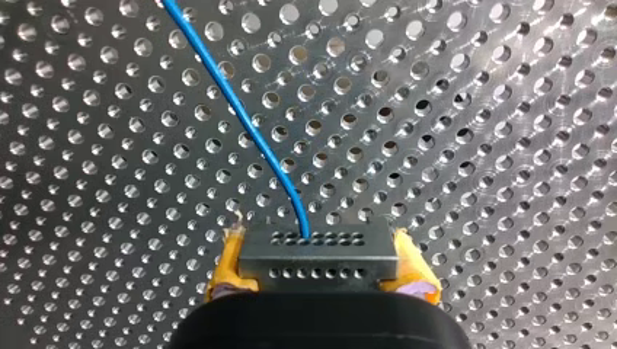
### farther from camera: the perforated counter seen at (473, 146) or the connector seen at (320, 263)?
the perforated counter

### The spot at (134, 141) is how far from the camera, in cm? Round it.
The camera is 26 cm from the spot at (134, 141).

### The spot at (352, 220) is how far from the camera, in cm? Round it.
27 cm from the camera.

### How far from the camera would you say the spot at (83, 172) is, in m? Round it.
I'd estimate 0.27 m.

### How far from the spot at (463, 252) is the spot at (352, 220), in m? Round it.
About 0.07 m.

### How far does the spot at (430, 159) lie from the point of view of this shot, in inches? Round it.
I'd say 10 in.

